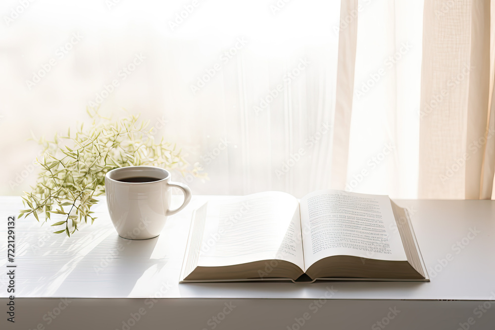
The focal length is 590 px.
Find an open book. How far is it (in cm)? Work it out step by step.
Location: (303, 239)
Edges: (188, 239), (416, 239)
Size in the image = 416 - 188 = 228 px
True size ≈ 29.6 cm
Depth = focal length × true size / size in the image = 590 × 29.6 / 228 = 76.6 cm
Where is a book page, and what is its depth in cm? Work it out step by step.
Location: (349, 226)
Edges: (301, 218), (399, 234)
Size in the image = √((399 - 301)² + (234 - 218)²) = 99 px
True size ≈ 13.2 cm
Depth = focal length × true size / size in the image = 590 × 13.2 / 99 = 78.7 cm
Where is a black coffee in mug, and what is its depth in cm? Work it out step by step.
Location: (138, 179)
Edges: (116, 180), (160, 179)
Size in the image = √((160 - 116)² + (180 - 179)²) = 44 px
True size ≈ 6.2 cm
Depth = focal length × true size / size in the image = 590 × 6.2 / 44 = 83.1 cm
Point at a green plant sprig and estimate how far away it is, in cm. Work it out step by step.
Location: (91, 166)
Edges: (20, 211), (161, 138)
Size in the image = √((161 - 20)² + (211 - 138)²) = 159 px
True size ≈ 24.1 cm
Depth = focal length × true size / size in the image = 590 × 24.1 / 159 = 89.4 cm
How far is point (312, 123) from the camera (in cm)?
104.9
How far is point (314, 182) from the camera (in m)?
1.085
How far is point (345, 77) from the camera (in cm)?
98.6
